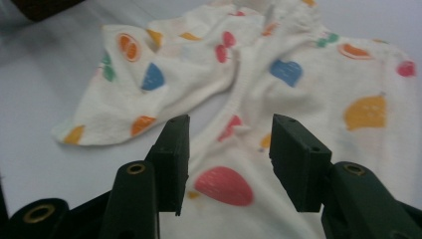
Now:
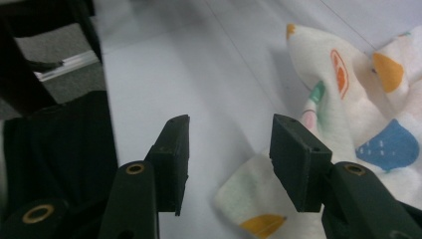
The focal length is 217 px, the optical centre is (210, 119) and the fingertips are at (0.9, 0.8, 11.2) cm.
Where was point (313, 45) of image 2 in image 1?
[107, 33]
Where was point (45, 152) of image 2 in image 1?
out of view
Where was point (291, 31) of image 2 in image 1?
[101, 28]
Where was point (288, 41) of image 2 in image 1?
[101, 35]
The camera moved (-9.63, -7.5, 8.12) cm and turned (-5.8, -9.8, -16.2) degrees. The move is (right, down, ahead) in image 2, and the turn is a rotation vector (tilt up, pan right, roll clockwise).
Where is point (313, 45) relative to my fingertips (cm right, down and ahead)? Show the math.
Match in image 1: (107, 33)
Lens distortion: small
Corrected for the turn = (107, 33) rotated by (5.8, 9.8, 16.2) degrees = (175, -8)
Disparity in x = 175 - 313 = -138 px
Pixels from centre = 175 - 210 = -35 px
Depth = (focal length × move right - pixels from centre × move ahead) / disparity = (217 × (-9.63) - (-35) × 8.12) / (-138) = (-2089.71 - (-284.2)) / (-138) = -1805.51 / (-138) = 13.1 cm
Right of the camera = (x - centre x) × depth / focal length = (313 - 210) × 13.1 / 217 = 6.2 cm
Down from the camera = (y - centre y) × depth / focal length = (45 - 119) × 13.1 / 217 = -4.5 cm
From the fingertips = (right, down, depth) - fingertips = (6.2, -4.5, 13.1) - (0.9, 0.8, 11.2) = (5.3, -5.3, 1.9) cm
Between the fingers? no
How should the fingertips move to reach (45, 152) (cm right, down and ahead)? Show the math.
Match in image 1: out of view, so can't triangulate
Depth by eye ≈ 22.6 cm
Right of the camera ≈ -17.4 cm
Down from the camera ≈ 3.5 cm
From the fingertips = (right, down, depth) - fingertips = (-17.4, 3.5, 22.6) - (0.9, 0.8, 11.2) = (-18.3, 2.7, 11.4) cm
Between the fingers? no
